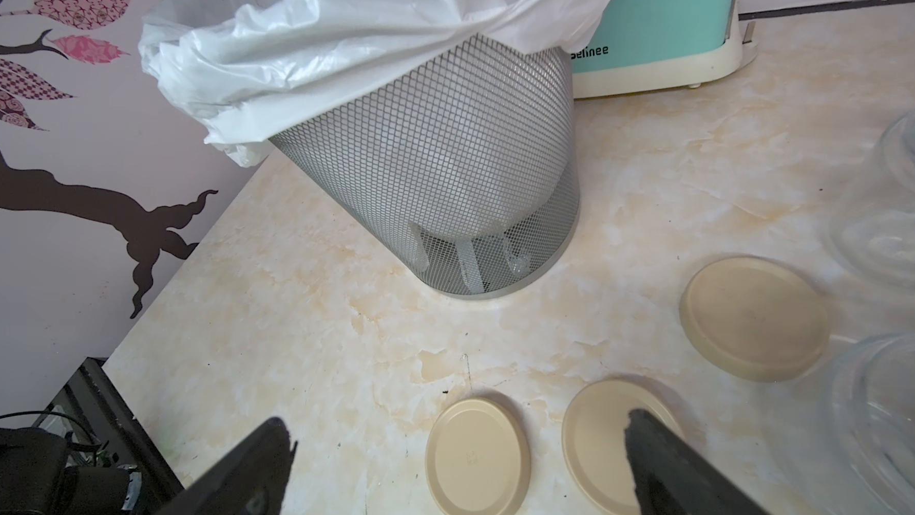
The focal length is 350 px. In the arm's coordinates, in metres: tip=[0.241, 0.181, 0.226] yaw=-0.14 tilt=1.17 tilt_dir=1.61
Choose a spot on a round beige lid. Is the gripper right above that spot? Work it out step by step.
Round beige lid: pixel (478, 468)
Where the gripper would land: (570, 498)
Offset right in the image ≈ -0.067 m
Offset up in the image ≈ 0.019 m
Image right, in the arm's axes = (cos(yaw), sin(yaw)) = (cos(-0.14), sin(-0.14)) = (0.990, -0.140)
Image up, in the arm's axes = (-sin(yaw), cos(yaw)) = (0.140, 0.990)
Move = offset right · image right + offset up · image up = -0.067 · (0.990, -0.140) + 0.019 · (0.140, 0.990) = (-0.064, 0.028) m
New position = tip + move = (0.241, 0.181) + (-0.064, 0.028) = (0.177, 0.209) m
Distance to move = √((-0.064)² + 0.028²) = 0.070 m
Lined up (within 0.02 m)? 0.070 ≥ 0.02, so no
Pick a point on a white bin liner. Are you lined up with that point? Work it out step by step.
White bin liner: pixel (293, 25)
Where the gripper would land: (570, 498)
Offset right in the image ≈ -0.038 m
Offset up in the image ≈ 0.115 m
Image right, in the arm's axes = (cos(yaw), sin(yaw)) = (cos(-0.14), sin(-0.14)) = (0.990, -0.140)
Image up, in the arm's axes = (-sin(yaw), cos(yaw)) = (0.140, 0.990)
Move = offset right · image right + offset up · image up = -0.038 · (0.990, -0.140) + 0.115 · (0.140, 0.990) = (-0.022, 0.119) m
New position = tip + move = (0.241, 0.181) + (-0.022, 0.119) = (0.219, 0.300) m
Distance to move = √((-0.022)² + 0.119²) = 0.121 m
Lined up (within 0.02 m)? 0.121 ≥ 0.02, so no
